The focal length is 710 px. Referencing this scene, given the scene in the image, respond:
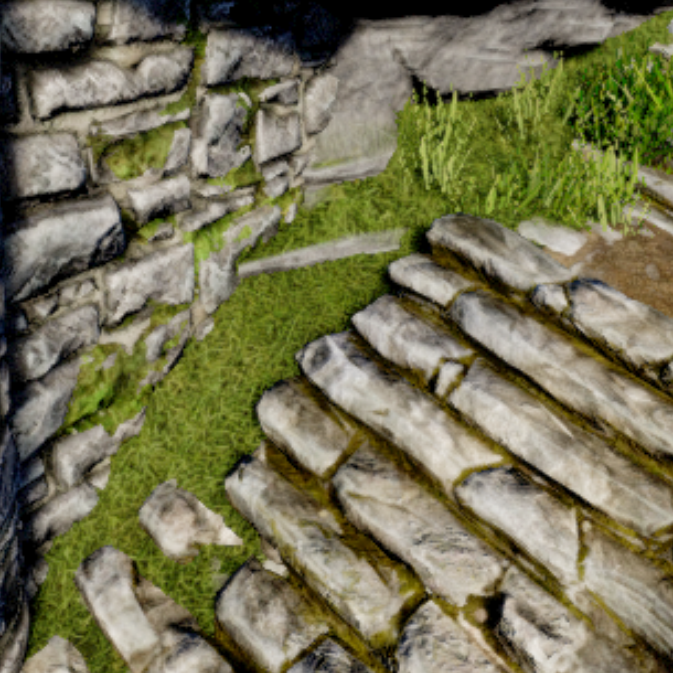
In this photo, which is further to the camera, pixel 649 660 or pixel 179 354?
pixel 179 354

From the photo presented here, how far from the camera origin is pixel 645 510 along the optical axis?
3232mm

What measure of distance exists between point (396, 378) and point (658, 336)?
1.45m

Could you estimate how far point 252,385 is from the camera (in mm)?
4223

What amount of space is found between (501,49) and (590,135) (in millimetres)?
1040

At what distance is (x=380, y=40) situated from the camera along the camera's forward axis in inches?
181

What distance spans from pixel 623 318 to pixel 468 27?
236 centimetres

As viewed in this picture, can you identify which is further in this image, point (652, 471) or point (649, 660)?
point (652, 471)

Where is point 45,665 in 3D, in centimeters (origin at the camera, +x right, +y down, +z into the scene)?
(-124, 140, 362)

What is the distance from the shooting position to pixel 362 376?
3962 mm

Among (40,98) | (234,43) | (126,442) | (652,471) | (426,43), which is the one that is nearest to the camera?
(40,98)

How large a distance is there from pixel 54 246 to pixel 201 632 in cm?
187

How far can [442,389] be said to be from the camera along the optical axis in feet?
12.7

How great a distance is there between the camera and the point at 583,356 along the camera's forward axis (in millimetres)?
3762

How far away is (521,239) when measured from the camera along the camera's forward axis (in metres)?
4.42

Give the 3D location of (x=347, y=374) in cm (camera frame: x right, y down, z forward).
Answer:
(8, 18, 398)

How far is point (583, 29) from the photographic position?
16.7 ft

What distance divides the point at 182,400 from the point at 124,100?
5.50ft

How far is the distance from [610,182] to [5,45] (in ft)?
12.3

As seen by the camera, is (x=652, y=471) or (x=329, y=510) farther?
(x=329, y=510)

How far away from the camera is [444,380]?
384 cm

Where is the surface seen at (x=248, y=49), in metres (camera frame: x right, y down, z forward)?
(-0.48, -1.58, 3.77)

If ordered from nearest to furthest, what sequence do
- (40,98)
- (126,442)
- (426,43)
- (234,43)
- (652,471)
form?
(40,98), (652,471), (234,43), (126,442), (426,43)
